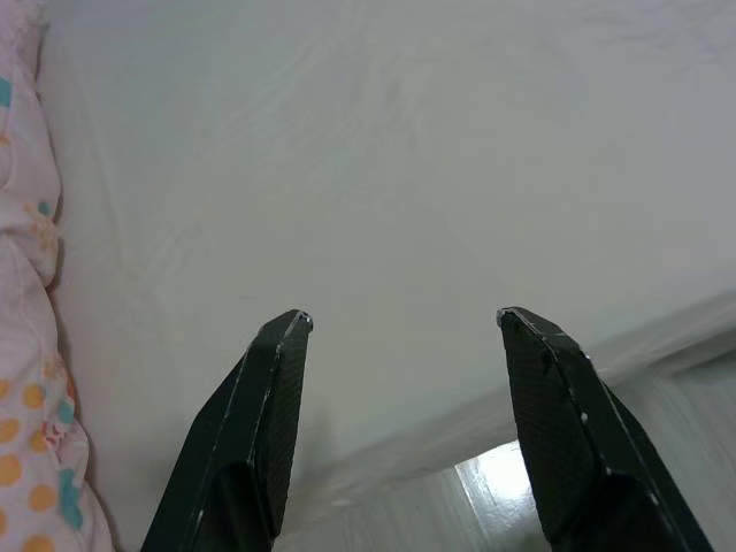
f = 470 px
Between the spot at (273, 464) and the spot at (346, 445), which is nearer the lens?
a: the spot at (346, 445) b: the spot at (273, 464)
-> b
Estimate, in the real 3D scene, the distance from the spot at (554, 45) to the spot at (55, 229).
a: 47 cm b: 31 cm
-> a
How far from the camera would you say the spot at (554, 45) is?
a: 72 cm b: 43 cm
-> b
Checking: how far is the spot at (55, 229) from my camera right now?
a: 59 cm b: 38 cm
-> b
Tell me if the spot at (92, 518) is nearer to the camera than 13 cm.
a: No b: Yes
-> a
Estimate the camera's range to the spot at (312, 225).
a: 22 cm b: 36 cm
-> b
